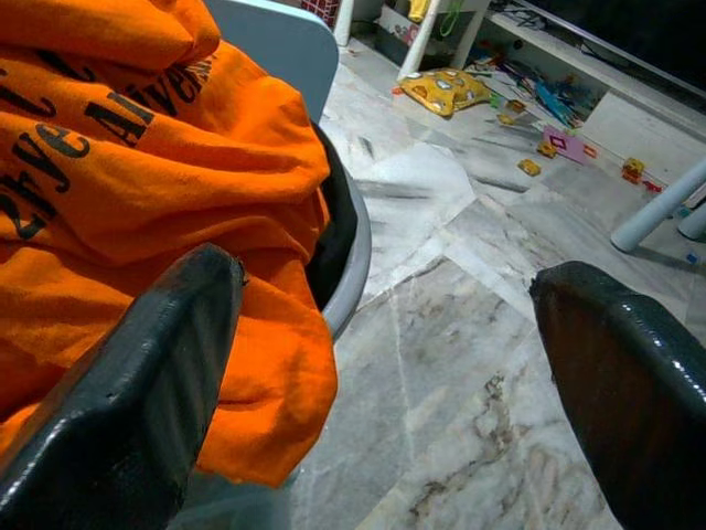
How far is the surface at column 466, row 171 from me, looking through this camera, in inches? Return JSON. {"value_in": 58.6}
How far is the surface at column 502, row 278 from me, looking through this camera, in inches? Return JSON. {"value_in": 46.3}
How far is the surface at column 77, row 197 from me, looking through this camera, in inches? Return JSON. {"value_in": 6.2}
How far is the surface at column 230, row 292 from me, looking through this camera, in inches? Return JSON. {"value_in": 3.7}
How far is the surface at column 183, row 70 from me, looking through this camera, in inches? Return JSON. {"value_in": 8.3}
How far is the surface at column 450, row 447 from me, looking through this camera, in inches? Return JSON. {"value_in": 32.7}
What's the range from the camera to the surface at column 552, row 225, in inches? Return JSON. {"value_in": 55.3}
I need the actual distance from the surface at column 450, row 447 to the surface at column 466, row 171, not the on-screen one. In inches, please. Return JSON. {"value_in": 37.1}
